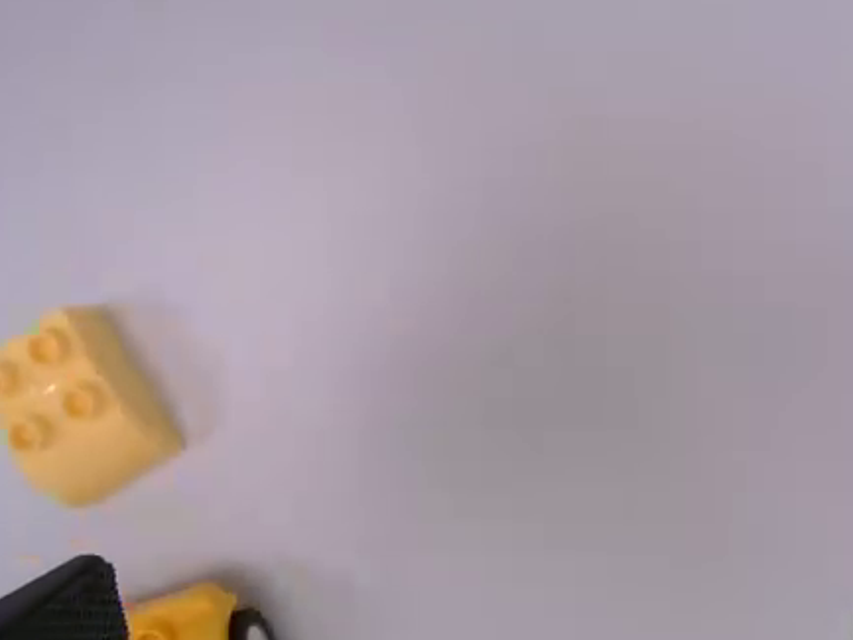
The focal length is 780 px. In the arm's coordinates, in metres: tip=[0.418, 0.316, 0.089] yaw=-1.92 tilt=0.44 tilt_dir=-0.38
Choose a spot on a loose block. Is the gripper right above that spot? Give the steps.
Loose block: pixel (77, 406)
Where the gripper would land: (482, 428)
Offset right in the picture ≈ -0.103 m
Offset up in the picture ≈ 0.009 m
Picture right, in the arm's axes = (cos(yaw), sin(yaw)) = (cos(-1.92), sin(-1.92)) = (-0.342, -0.940)
Picture up, in the arm's axes = (-sin(yaw), cos(yaw)) = (0.940, -0.342)
Move = offset right × picture right + offset up × picture up = -0.103 × (-0.342, -0.940) + 0.009 × (0.940, -0.342) = (0.044, 0.094) m
New position = tip + move = (0.418, 0.316) + (0.044, 0.094) = (0.462, 0.410) m
Length of the move = √(0.044² + 0.094²) = 0.104 m
Lined up (within 0.02 m)? 0.104 ≥ 0.02, so no
